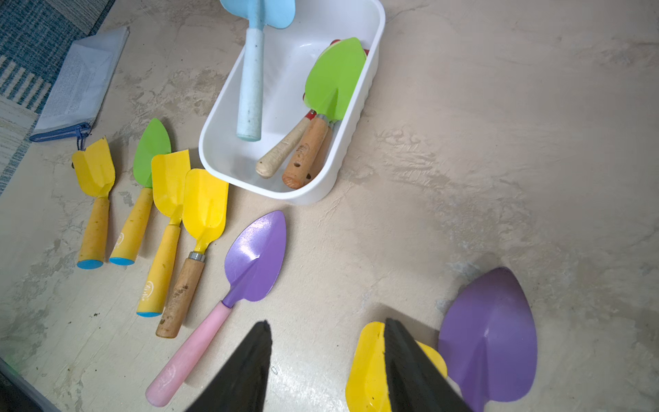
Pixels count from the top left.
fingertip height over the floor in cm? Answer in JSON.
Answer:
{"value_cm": 15.8}
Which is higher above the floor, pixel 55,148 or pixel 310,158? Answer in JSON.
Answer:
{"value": "pixel 310,158"}
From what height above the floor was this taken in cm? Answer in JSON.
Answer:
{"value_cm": 26.2}
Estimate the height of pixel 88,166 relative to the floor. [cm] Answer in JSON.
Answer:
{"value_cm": 1.8}
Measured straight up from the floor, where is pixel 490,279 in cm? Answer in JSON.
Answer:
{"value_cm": 1.9}
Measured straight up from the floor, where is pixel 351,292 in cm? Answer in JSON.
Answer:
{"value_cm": 0.0}
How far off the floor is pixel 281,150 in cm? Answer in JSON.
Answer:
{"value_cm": 3.6}
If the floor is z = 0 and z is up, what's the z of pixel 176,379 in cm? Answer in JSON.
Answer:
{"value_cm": 2.9}
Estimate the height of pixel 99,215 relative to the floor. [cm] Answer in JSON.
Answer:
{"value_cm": 1.6}
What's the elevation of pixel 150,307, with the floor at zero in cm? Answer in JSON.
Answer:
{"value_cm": 3.1}
